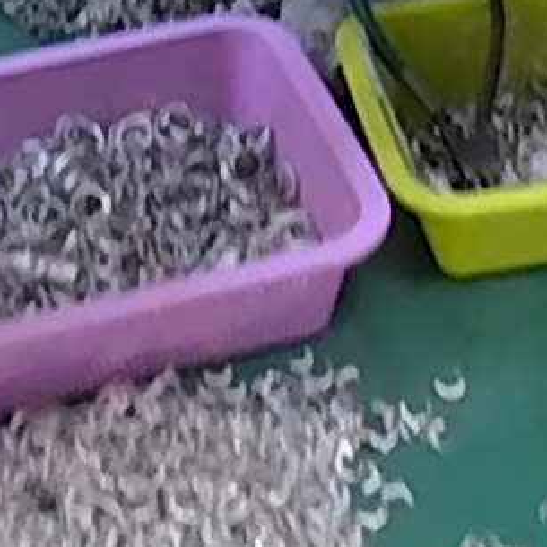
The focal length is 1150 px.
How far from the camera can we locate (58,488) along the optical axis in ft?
1.654

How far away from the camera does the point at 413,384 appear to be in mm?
552

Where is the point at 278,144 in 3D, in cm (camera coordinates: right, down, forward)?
(0.3, -7.1, 63.2)

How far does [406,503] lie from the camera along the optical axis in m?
0.502

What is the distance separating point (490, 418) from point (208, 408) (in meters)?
0.129

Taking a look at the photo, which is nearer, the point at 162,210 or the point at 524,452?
the point at 524,452

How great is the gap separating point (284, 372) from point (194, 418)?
55 mm

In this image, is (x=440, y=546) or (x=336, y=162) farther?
(x=336, y=162)

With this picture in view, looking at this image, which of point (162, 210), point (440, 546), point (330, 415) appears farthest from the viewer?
point (162, 210)

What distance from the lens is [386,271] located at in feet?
1.980

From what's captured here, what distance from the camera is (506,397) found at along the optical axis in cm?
53.9

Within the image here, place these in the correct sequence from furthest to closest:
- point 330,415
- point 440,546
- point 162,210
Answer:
1. point 162,210
2. point 330,415
3. point 440,546

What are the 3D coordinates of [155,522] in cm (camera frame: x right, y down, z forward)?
(-4.9, 10.1, 48.3)

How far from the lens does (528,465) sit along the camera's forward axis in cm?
51.1

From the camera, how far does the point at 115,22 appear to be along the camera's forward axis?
31.26 inches

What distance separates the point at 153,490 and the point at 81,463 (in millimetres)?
39

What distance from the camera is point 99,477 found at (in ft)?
1.661

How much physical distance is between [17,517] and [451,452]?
7.42 inches

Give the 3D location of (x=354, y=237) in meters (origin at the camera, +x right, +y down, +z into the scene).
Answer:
(0.036, -0.017, 0.525)

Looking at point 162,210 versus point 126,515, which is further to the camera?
point 162,210

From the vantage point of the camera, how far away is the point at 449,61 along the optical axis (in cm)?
66.9

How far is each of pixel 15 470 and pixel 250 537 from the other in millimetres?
111

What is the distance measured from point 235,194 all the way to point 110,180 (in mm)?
68
